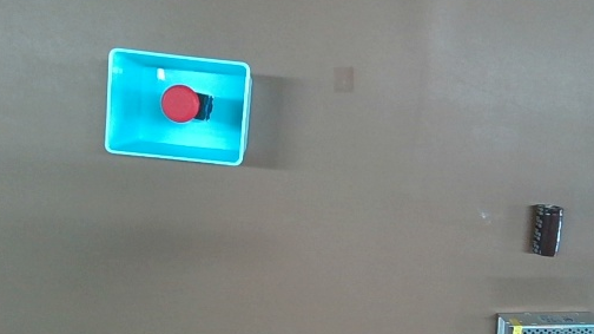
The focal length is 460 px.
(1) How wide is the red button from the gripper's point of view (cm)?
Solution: 3.8 cm.
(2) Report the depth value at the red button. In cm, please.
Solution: 46.5 cm.
